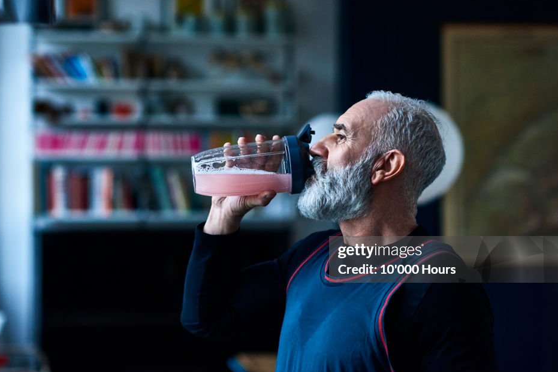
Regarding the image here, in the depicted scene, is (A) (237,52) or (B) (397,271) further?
(A) (237,52)

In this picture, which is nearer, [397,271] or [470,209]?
[397,271]

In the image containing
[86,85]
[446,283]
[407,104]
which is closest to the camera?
[446,283]

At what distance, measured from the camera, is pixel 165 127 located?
4.67 metres

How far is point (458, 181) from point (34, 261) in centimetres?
307

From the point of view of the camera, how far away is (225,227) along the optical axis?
1.22 m

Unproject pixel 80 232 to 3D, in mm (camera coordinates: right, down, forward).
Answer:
(-1402, 330, 4433)

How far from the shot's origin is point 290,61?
4.78 metres

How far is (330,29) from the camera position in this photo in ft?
16.0

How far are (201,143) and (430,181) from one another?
3.47 metres

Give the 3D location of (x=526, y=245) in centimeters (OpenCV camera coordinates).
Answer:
(59, 14, 152)

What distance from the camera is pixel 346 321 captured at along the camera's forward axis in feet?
3.36

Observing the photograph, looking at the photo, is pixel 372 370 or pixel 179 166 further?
pixel 179 166

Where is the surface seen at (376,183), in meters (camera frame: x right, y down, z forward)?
(0.18, -0.01, 1.15)

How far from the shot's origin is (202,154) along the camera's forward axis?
4.08 ft

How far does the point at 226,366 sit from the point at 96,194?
151cm

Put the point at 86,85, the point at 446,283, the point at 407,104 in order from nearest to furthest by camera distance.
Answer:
1. the point at 446,283
2. the point at 407,104
3. the point at 86,85

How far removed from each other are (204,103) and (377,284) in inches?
154

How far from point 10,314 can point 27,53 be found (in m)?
1.90

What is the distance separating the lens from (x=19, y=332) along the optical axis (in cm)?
452

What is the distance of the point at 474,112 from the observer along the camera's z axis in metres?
4.49

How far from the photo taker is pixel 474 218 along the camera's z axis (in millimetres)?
4478

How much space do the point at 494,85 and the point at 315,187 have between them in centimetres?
375
